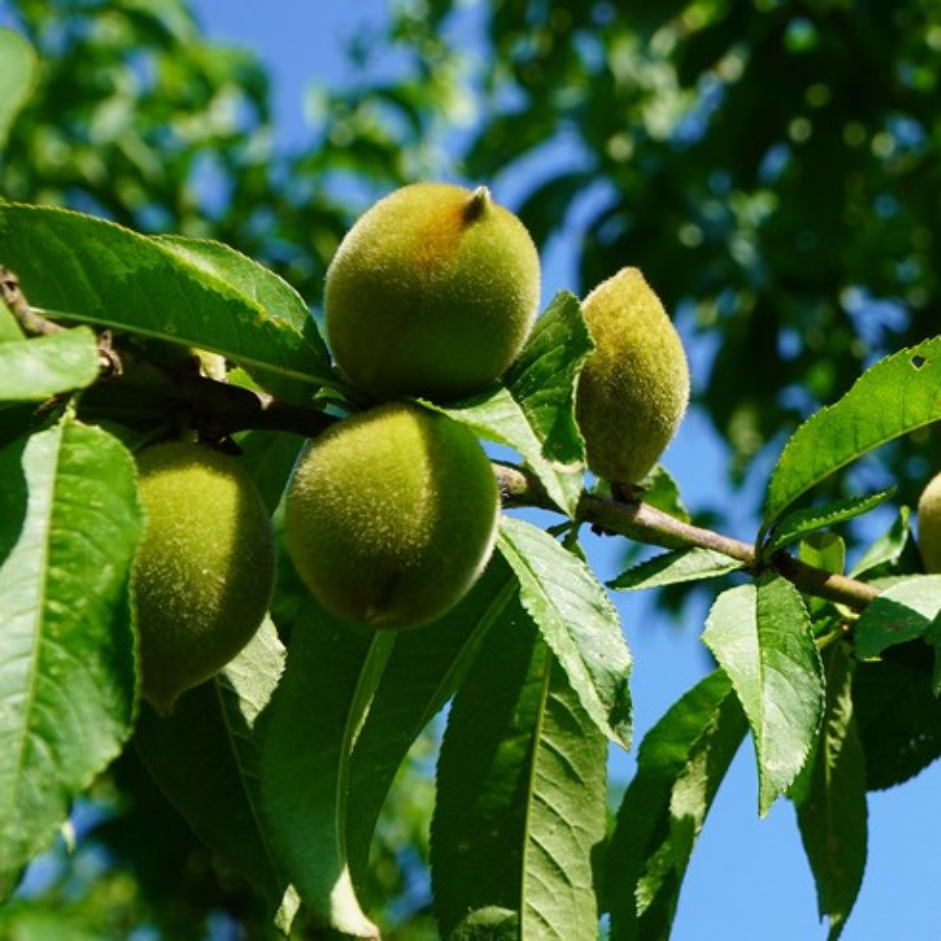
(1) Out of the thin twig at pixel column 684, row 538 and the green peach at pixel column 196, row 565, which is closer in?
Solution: green peach
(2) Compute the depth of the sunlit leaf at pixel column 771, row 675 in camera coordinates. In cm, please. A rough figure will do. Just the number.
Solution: 37
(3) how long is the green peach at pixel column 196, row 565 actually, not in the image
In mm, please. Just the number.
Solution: 40
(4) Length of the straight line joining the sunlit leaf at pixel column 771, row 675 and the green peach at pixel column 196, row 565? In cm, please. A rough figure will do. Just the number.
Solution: 10
